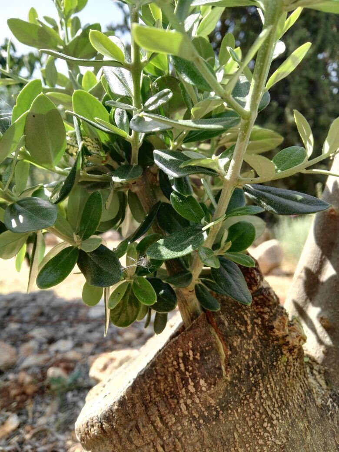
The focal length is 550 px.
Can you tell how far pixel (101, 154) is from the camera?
403 mm
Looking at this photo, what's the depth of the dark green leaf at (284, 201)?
345 mm
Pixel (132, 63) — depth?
337 mm
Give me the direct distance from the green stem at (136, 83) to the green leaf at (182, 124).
78 mm
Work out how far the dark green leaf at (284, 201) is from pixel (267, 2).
119 mm
